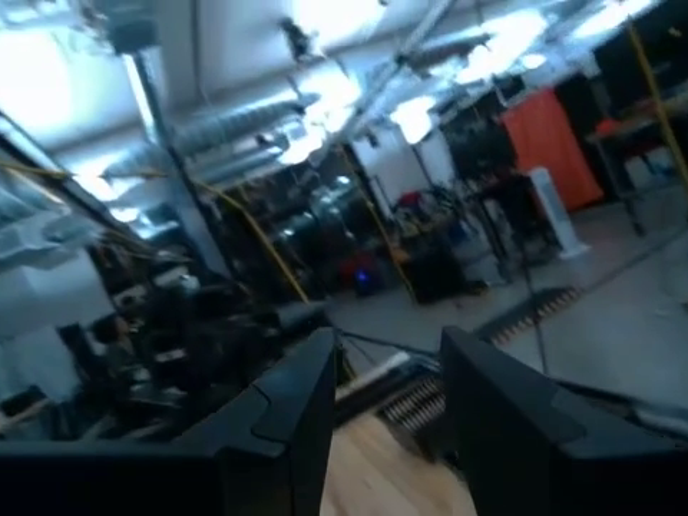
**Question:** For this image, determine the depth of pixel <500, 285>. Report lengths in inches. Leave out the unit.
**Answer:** 156.9

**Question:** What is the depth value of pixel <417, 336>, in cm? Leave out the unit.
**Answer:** 357.5

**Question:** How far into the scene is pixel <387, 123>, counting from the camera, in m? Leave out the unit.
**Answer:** 5.288

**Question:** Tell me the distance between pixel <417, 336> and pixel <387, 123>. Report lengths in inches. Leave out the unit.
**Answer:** 107.1

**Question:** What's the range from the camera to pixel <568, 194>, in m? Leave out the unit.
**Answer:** 4.506

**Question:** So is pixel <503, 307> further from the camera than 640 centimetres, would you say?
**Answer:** No.

